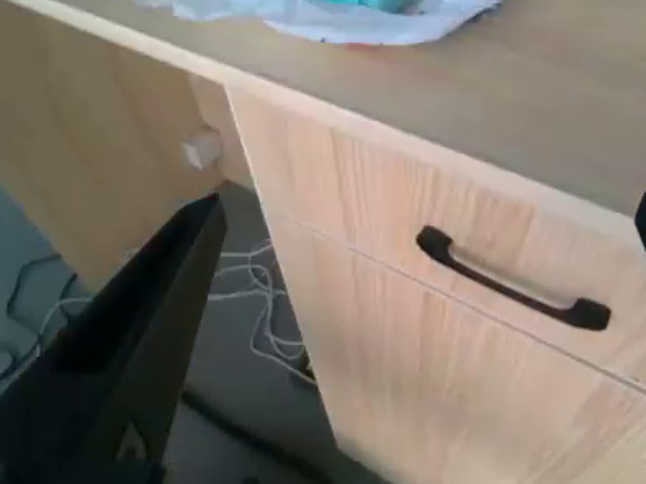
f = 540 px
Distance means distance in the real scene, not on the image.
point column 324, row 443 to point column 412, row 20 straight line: 99 cm
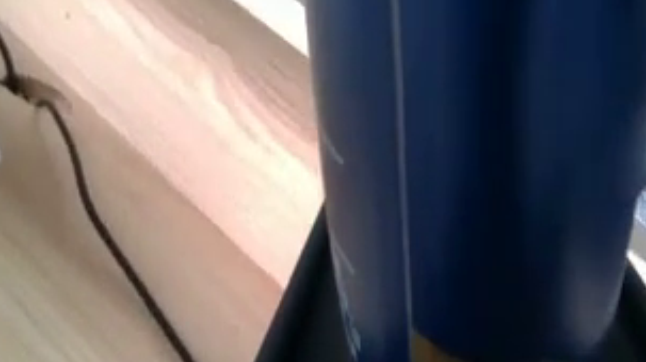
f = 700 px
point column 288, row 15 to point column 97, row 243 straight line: 16 cm
